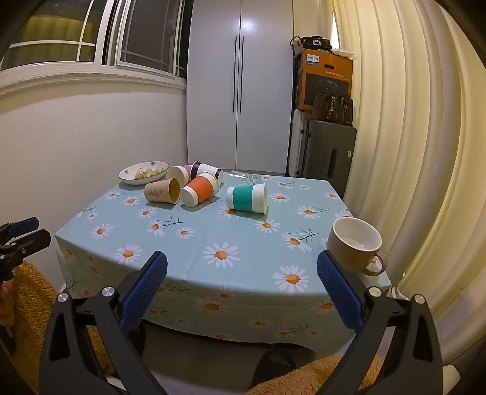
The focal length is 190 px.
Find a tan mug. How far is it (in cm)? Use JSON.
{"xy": [355, 235], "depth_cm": 31.8}
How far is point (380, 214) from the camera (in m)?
0.892
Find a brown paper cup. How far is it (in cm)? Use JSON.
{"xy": [164, 191], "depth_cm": 44.6}
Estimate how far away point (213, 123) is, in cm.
165.6
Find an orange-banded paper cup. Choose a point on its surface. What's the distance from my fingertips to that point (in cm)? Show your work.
Where the fingertips would meet: at (242, 253), depth ≈ 12.9 cm
Orange-banded paper cup: at (205, 185), depth ≈ 47.2 cm
Ahead = object depth - fingertip depth = 47.2 - 12.9 = 34.3 cm
Right of the fingertips ≈ -9.2 cm
Down from the fingertips ≈ -7.8 cm
Distance = √(ahead² + right² + down²) = √(34.3² + (-9.2)² + (-7.8)²) = 36.4 cm
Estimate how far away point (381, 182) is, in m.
0.902
